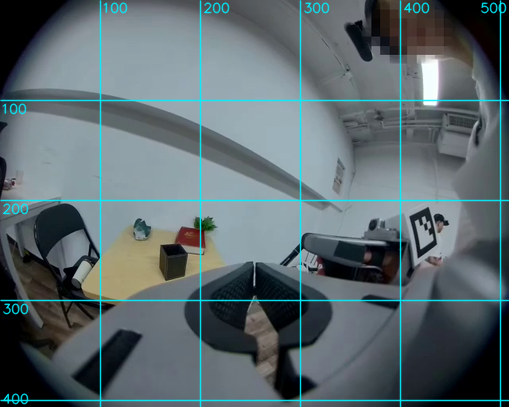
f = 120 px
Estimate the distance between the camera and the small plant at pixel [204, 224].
Its depth is about 89.5 cm.

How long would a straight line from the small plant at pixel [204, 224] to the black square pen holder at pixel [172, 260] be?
Straight line: 51.6 cm.

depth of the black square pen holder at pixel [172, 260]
That's 38.7 cm.

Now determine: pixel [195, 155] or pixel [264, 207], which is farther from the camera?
My answer is pixel [264, 207].

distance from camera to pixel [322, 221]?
Its depth is about 200.9 cm.

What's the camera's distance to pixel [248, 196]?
Its depth is about 110.3 cm.

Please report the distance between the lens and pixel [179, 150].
72.6 cm from the camera.

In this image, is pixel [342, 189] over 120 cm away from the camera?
yes

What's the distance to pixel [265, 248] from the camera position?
I'd say 134.8 cm.

